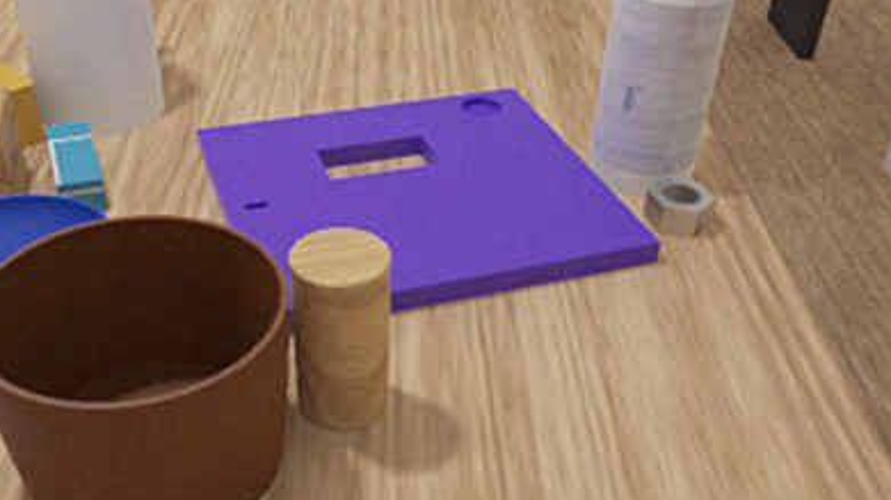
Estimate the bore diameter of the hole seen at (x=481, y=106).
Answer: 2.6 centimeters.
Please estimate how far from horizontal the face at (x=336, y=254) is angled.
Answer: 0°.
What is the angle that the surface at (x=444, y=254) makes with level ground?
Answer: 0°.
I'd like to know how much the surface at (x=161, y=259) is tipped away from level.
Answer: 88°.
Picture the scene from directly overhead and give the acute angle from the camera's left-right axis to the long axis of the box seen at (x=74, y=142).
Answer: 68°.
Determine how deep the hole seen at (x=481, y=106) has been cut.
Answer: 0.5 centimeters.
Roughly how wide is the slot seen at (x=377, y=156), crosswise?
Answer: 3.4 centimeters.
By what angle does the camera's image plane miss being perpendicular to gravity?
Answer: 56°.
